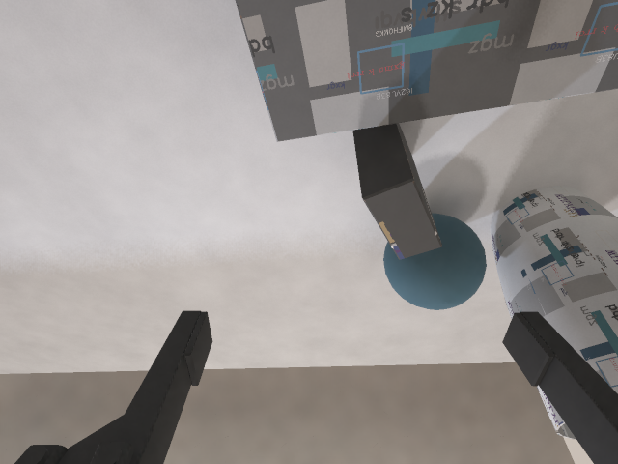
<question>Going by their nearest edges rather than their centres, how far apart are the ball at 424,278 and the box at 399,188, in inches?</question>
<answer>1.3</answer>
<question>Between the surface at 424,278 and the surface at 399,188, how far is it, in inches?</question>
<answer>3.7</answer>
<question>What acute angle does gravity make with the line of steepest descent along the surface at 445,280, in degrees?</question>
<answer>57</answer>
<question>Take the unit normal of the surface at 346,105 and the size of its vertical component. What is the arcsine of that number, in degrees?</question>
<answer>90</answer>
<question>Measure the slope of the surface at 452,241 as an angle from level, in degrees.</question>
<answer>75</answer>
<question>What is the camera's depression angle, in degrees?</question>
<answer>43</answer>
